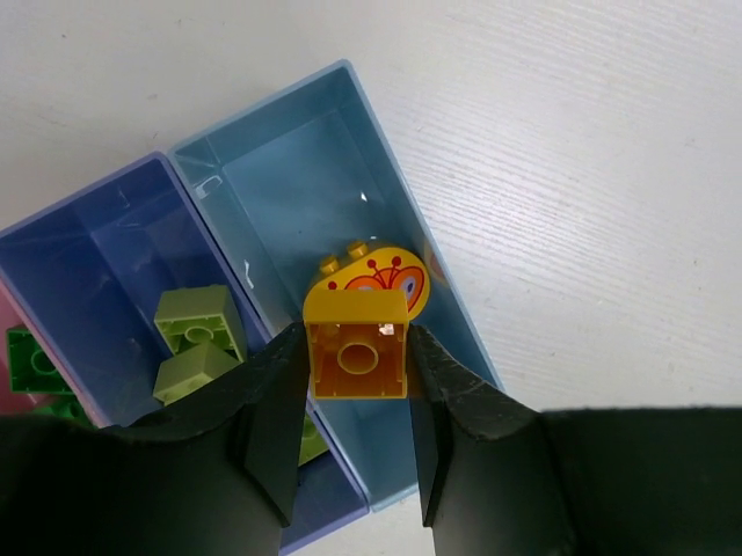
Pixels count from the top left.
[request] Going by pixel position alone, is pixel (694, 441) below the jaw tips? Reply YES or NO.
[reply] YES.
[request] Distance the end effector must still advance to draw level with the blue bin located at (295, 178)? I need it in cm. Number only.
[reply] 10.8
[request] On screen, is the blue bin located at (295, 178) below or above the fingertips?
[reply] Above.
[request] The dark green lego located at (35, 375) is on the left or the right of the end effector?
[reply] left
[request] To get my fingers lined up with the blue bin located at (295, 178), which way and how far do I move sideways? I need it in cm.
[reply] left: 3.5
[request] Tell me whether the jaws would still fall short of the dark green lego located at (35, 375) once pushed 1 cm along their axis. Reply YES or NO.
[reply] YES.
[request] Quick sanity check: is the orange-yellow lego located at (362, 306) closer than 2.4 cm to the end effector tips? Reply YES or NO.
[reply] YES.
